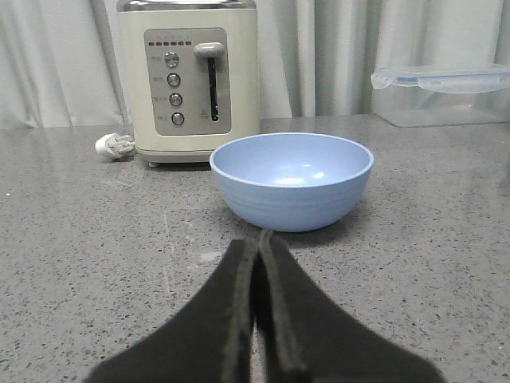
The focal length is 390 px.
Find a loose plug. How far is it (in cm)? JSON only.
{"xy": [112, 144], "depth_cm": 47.8}
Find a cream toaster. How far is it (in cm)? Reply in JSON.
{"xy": [190, 80], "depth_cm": 40.8}
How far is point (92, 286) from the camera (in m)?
0.259
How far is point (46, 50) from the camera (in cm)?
63.4
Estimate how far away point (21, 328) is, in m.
0.225
